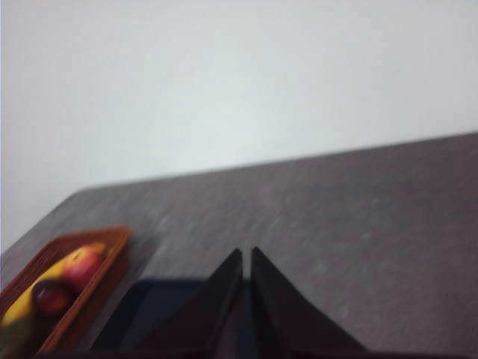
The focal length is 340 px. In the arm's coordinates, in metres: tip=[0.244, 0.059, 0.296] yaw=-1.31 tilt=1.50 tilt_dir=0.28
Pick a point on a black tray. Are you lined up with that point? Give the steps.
Black tray: at (161, 307)
Where the gripper would land if it went straight down: below the image
Gap right in the image ≈ -0.220 m
Gap up in the image ≈ 0.277 m
Image right, in the arm's axes = (cos(yaw), sin(yaw)) = (cos(-1.31), sin(-1.31)) = (0.258, -0.966)
Image up, in the arm's axes = (-sin(yaw), cos(yaw)) = (0.966, 0.258)
Move = gap right × image right + gap up × image up = -0.220 × (0.258, -0.966) + 0.277 × (0.966, 0.258) = (0.211, 0.284) m
Target = tip + move = (0.244, 0.059) + (0.211, 0.284) = (0.455, 0.343) m
Length of the move = √(0.211² + 0.284²) = 0.354 m
Lined up (within 0.02 m)? 0.354 ≥ 0.02, so no
